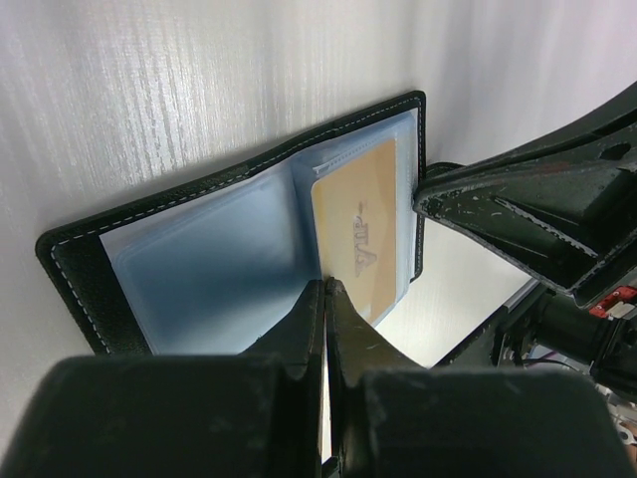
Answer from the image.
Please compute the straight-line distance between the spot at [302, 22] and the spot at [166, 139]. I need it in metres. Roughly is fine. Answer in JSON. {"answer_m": 0.06}
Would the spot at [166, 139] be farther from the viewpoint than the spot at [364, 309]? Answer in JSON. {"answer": false}
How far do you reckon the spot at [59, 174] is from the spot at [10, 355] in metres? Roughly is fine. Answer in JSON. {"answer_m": 0.05}
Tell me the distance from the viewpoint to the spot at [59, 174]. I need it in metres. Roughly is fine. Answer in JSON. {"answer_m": 0.09}
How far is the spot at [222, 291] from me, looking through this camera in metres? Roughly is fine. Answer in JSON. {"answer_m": 0.13}
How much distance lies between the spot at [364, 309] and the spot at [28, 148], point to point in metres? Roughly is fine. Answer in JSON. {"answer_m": 0.14}
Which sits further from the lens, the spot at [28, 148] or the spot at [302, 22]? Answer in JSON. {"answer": "spot at [302, 22]"}
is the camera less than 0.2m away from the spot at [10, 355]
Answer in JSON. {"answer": true}
